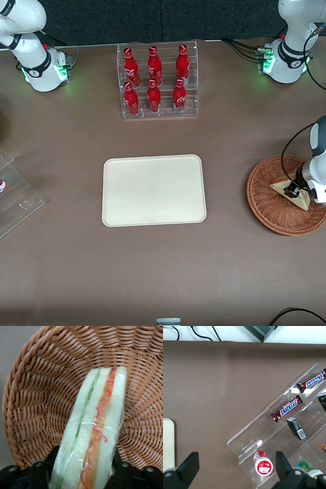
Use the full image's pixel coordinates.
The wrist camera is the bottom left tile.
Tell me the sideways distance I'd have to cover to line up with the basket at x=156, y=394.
Right: 3.7 inches

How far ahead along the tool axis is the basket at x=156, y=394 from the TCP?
Around 1.0 inches

